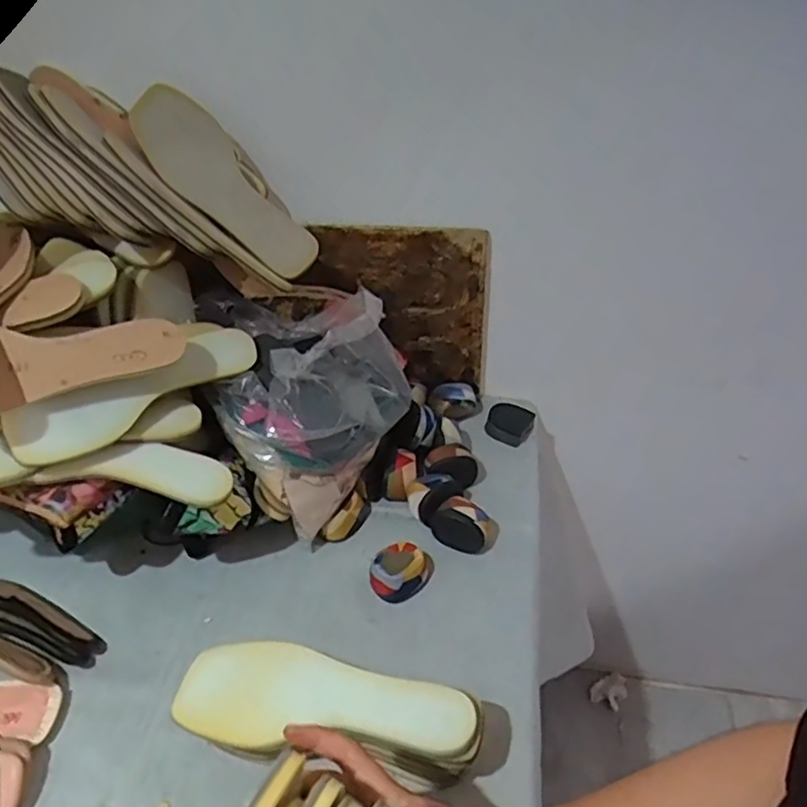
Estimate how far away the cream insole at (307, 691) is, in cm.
52.3
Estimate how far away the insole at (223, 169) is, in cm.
66.5
